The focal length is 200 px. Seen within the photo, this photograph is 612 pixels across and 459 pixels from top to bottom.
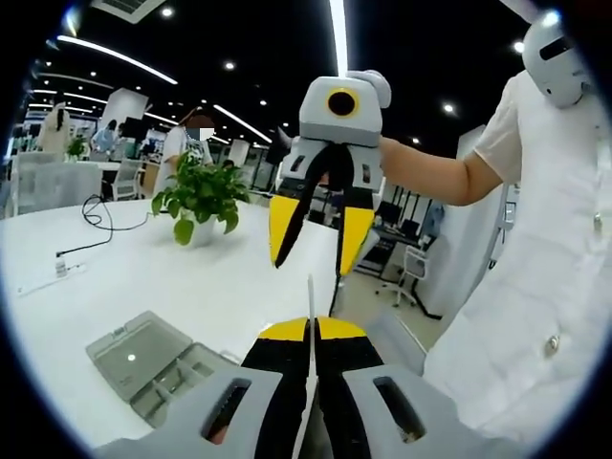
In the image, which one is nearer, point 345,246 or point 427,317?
point 345,246

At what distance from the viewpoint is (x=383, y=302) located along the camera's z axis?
2.198m

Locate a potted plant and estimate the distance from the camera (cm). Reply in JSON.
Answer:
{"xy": [196, 196], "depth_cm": 56.9}

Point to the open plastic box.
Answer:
(153,368)

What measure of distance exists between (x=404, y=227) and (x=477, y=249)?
5.486 feet

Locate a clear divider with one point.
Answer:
(310, 297)

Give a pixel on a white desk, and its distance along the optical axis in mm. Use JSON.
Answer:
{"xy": [220, 278], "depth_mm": 509}

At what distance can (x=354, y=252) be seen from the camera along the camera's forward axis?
0.397 ft

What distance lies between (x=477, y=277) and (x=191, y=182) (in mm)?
2410

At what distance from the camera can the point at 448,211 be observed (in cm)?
226.4

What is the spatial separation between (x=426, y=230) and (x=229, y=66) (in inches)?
175.35

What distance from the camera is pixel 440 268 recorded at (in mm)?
2125

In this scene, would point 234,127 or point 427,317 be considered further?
point 234,127

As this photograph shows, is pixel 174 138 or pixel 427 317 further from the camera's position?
pixel 427 317

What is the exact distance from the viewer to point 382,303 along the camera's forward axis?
2173mm

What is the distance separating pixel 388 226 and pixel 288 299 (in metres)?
3.087

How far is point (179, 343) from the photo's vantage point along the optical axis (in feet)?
0.745

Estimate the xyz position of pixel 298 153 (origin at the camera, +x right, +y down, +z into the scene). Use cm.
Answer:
(-1.1, -6.9, 17.6)

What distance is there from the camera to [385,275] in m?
2.915

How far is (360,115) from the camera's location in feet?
0.504

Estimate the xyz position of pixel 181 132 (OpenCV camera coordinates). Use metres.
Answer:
(-1.022, -0.760, 1.224)
